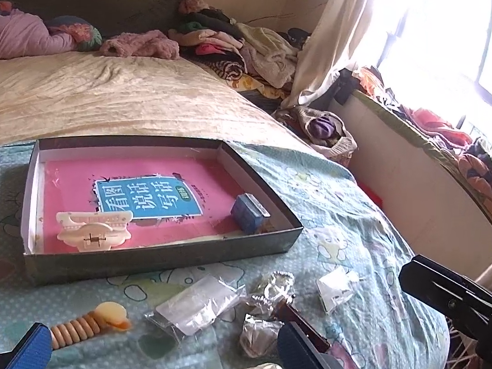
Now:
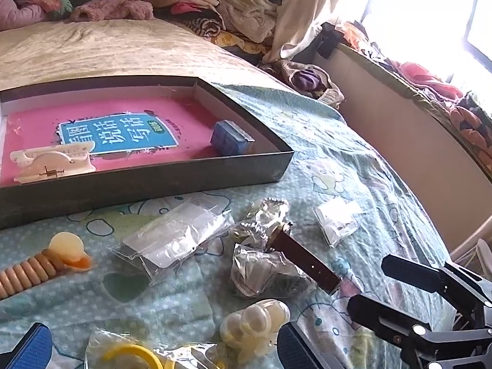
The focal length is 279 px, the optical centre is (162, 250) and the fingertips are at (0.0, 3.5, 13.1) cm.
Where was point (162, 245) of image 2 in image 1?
[189, 316]
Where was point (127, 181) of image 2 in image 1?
[159, 254]
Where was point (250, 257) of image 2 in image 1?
[257, 326]
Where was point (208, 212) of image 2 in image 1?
[226, 287]
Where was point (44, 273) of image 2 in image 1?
[91, 330]
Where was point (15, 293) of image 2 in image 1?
[66, 345]
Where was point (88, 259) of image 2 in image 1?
[128, 323]
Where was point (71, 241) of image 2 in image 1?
[115, 309]
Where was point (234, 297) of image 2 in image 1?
[240, 357]
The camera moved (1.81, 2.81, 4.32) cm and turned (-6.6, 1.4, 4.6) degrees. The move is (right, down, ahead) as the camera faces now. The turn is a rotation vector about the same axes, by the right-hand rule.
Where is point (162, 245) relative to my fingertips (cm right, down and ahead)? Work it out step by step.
Match in image 1: (189, 316)
Lens distortion: small
Corrected for the turn = (189, 316) rotated by (6.6, -1.4, -4.6) degrees = (185, 281)
Disparity in y = 281 − 245 = 36 px
Pixels from centre = 281 − 250 = 31 px
Depth = (focal length × move down − pixels from centre × move ahead) ÷ disparity = (279 × 2.81 − 31 × 4.32) ÷ 36 = (783.99 − 133.92) ÷ 36 = 650.07 ÷ 36 = 18.1 cm
Right of the camera = (x − centre x) × depth ÷ focal length = (162 − 162) × 18.1 ÷ 279 = 0.0 cm
Down from the camera = (y − centre y) × depth ÷ focal length = (245 − 250) × 18.1 ÷ 279 = -0.3 cm
From the fingertips = (right, down, depth) − fingertips = (0.0, -0.3, 18.1) − (0.0, 3.5, 13.1) = (0.0, -3.8, 5.0) cm
Is that point where the fingertips would close? no
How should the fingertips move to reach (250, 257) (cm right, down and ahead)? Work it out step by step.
Match in image 1: (257, 326)
Lens distortion: too large to triangulate
Depth ≈ 19.3 cm
Right of the camera ≈ 6.3 cm
Down from the camera ≈ 0.5 cm
From the fingertips = (right, down, depth) − fingertips = (6.3, 0.5, 19.3) − (0.0, 3.5, 13.1) = (6.3, -3.0, 6.2) cm
Is that point where the fingertips would close? no
